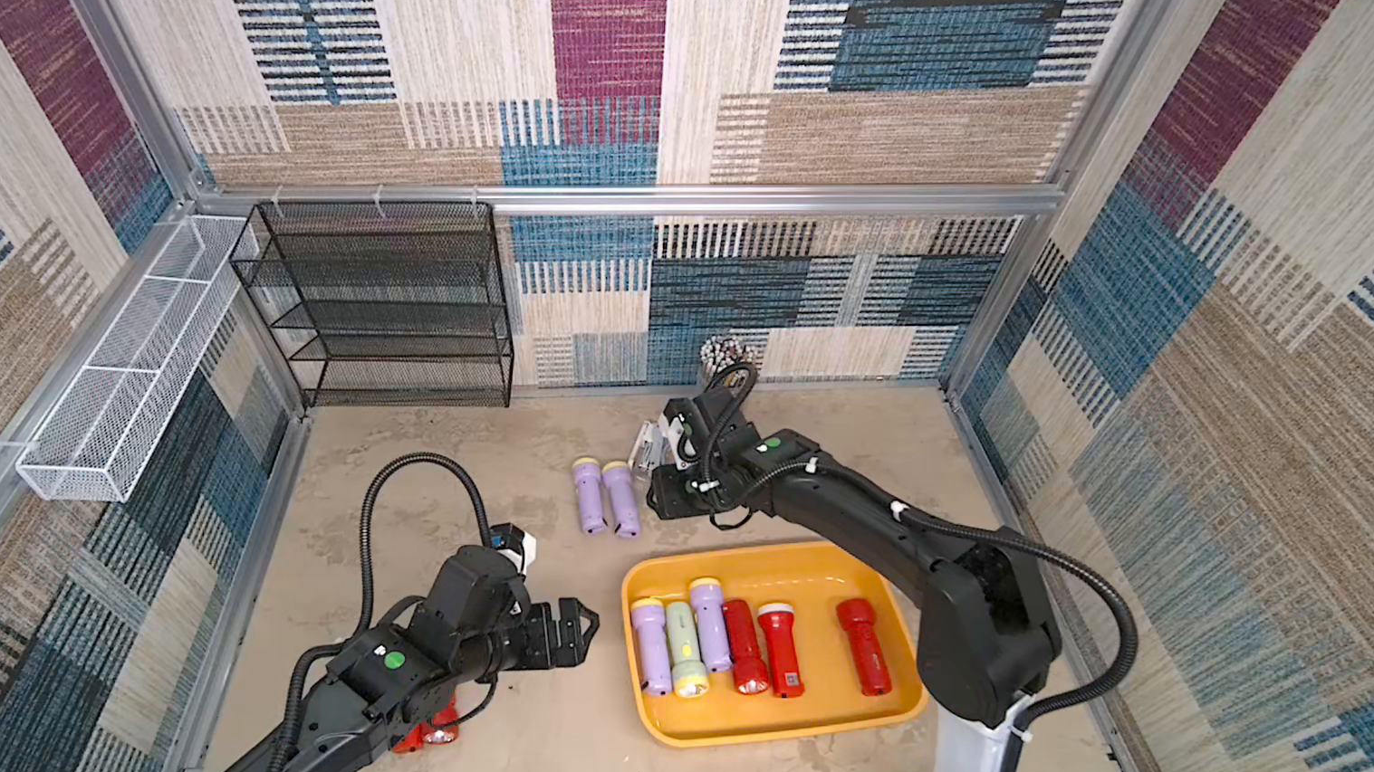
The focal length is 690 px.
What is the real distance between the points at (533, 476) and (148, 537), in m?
0.527
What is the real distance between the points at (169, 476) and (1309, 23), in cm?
131.7
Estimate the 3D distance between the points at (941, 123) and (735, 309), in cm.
38.1
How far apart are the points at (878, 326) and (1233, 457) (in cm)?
54.4
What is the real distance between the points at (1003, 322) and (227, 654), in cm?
129.6
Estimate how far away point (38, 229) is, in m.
0.703
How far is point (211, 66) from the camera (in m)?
0.827
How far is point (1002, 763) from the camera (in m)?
0.581
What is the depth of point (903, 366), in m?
1.234
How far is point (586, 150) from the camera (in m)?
0.923
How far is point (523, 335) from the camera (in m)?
1.166
